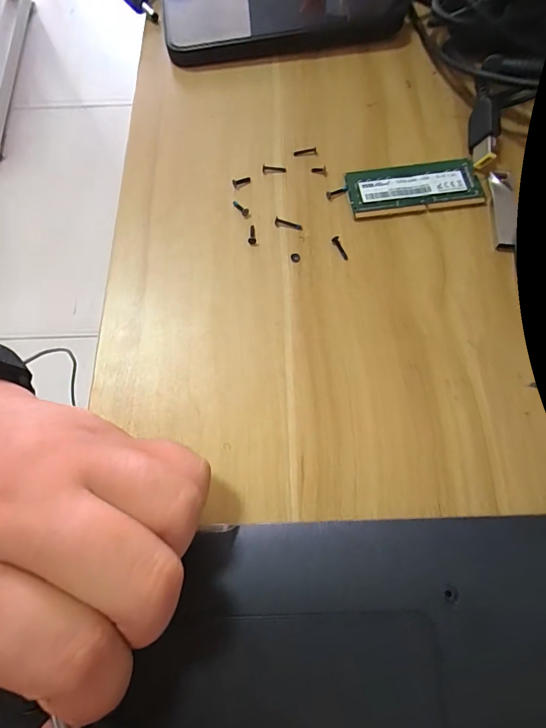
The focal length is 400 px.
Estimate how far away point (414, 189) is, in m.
0.21
